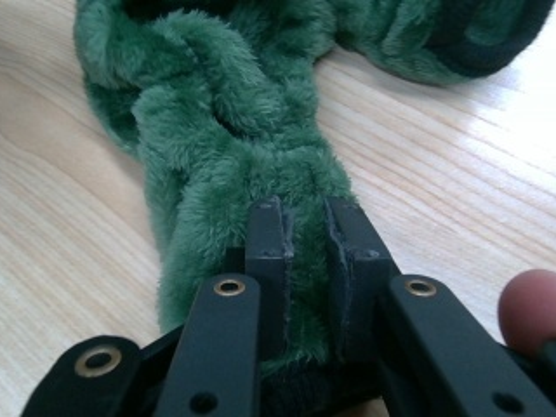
**Question:** How far into the scene is the spot at pixel column 264, row 264, counting from the camera (mm)?
**Answer:** Around 71 millimeters.

**Question:** At what distance from the camera does the spot at pixel column 259, row 165 appear (mm)?
**Answer:** That's 98 millimeters.

**Question:** Range to the spot at pixel column 306, row 198 (mm)?
**Answer:** I'd say 95 millimeters.

